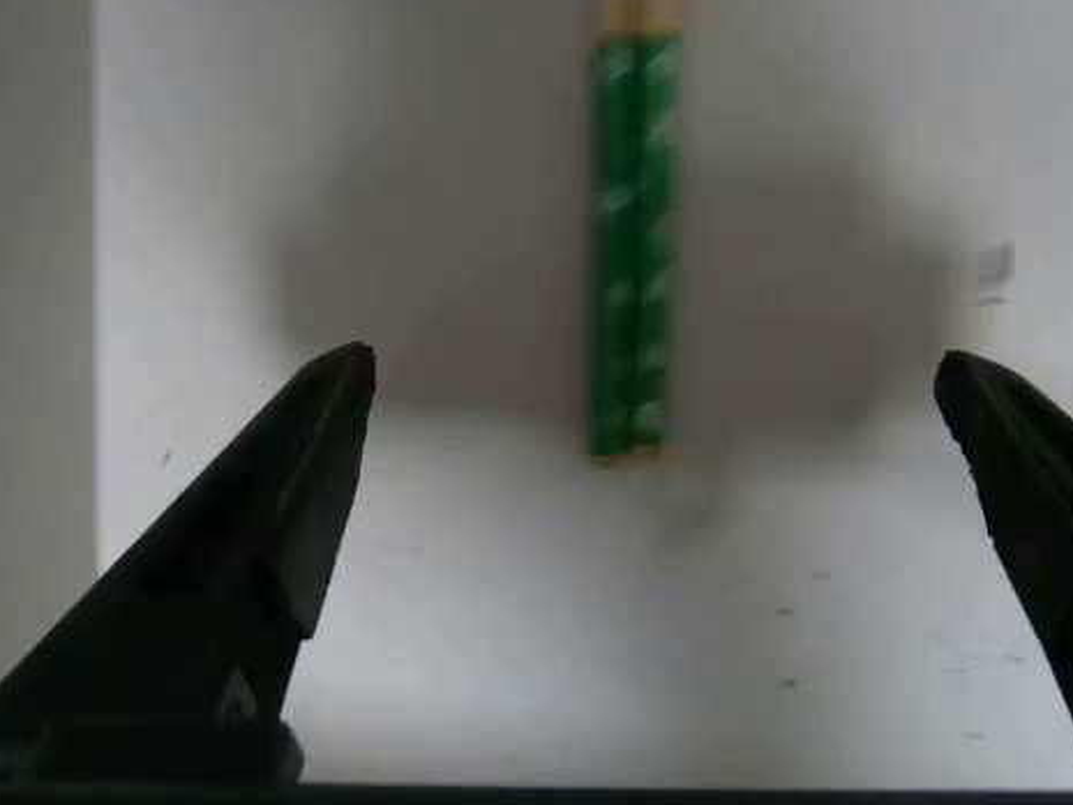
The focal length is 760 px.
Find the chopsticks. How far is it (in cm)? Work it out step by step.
Pixel: (633, 229)
Endpoints: (592, 215), (673, 219)
Size in the image = √((673 - 592)² + (219 - 215)²) = 81 px
Actual size ≈ 1.5 cm
Distance = focal length · actual size / size in the image = 760 · 1.5 / 81 = 14.1 cm
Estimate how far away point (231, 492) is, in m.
0.086
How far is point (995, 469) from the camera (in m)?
0.105
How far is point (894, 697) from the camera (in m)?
0.160
